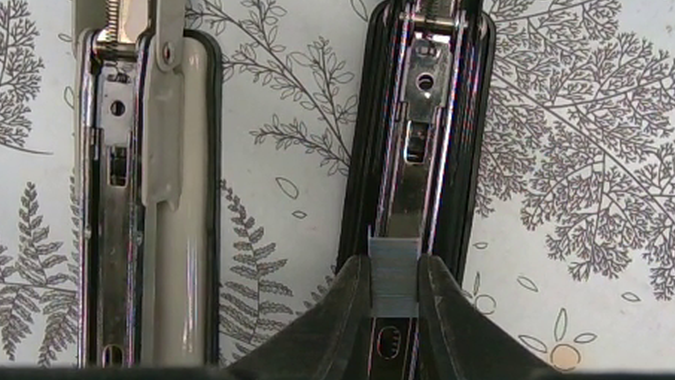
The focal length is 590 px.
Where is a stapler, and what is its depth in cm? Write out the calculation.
Position in the image: (148, 73)
Opposite edges: (77, 99), (218, 98)
Size in the image = sqrt((218 - 77)^2 + (99 - 98)^2) = 141 px
Physical size ≈ 3.8 cm
Depth = focal length * physical size / size in the image = 590 * 3.8 / 141 = 15.9 cm
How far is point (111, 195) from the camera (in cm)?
15.9
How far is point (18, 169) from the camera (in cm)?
18.7
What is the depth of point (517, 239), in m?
0.184
